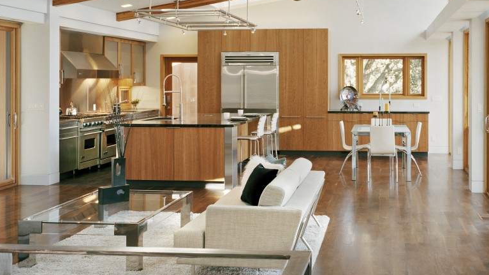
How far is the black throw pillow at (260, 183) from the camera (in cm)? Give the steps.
Endpoints: (271, 168), (247, 204)
True size ≈ 30.7 cm
Size in pixels = sqrt((271 - 247)^2 + (204 - 168)^2) = 43 px
Focal length ≈ 590 px
Distance from the camera = focal length * true size / size in pixels = 590 * 30.7 / 43 = 421.2 cm
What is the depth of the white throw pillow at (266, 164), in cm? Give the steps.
Endpoints: (240, 185), (284, 165)
True size ≈ 41.1 cm
Size in pixels = sqrt((284 - 240)^2 + (185 - 165)^2) = 48 px
Distance from the camera = focal length * true size / size in pixels = 590 * 41.1 / 48 = 505.2 cm
